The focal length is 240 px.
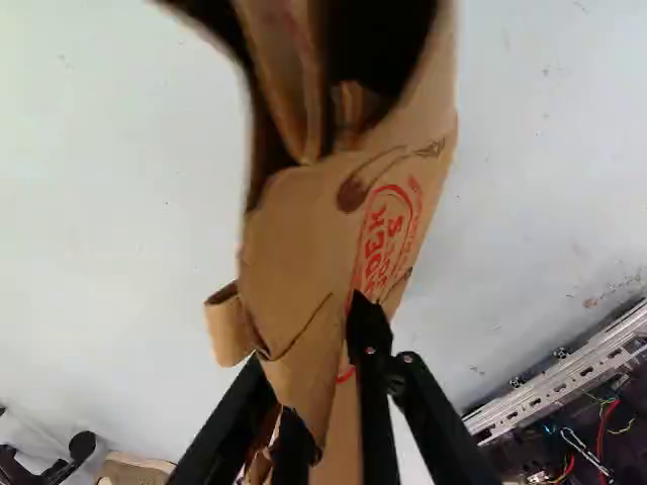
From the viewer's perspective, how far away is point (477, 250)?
1.295ft

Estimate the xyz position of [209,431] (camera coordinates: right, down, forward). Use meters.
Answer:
(-0.045, 0.067, 0.089)

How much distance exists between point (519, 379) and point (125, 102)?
2.818ft

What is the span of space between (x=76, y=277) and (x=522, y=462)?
0.932 meters

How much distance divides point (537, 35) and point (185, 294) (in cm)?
67.1

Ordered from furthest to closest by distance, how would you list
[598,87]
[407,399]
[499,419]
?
[499,419], [598,87], [407,399]

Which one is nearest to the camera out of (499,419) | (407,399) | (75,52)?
(407,399)

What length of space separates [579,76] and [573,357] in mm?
430

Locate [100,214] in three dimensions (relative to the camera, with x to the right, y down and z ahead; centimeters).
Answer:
(-41.0, -6.4, 42.6)

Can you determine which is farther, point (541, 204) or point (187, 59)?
point (541, 204)

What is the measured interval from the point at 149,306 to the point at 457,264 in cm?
61.3

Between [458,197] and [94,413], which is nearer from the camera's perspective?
[458,197]

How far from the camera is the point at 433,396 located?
103mm

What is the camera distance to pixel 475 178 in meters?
0.349

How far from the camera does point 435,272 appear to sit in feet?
1.372

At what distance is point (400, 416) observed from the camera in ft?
1.945

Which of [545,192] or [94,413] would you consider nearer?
[545,192]

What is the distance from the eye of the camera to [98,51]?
0.320 m

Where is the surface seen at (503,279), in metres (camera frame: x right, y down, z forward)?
(0.296, 0.049, 0.413)

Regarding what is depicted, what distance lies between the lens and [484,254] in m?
0.397

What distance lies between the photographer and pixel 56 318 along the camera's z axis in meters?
0.549

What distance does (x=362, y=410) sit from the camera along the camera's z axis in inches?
3.83

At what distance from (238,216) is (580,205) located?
20.84 inches
